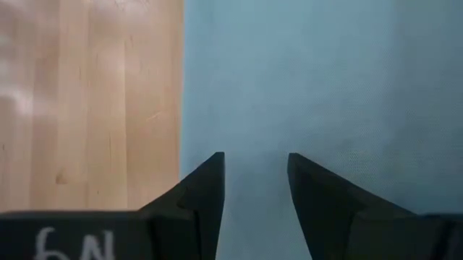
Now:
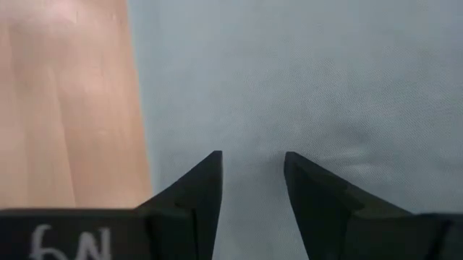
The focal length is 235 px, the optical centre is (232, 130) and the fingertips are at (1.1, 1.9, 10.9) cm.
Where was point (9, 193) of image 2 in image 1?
[67, 171]
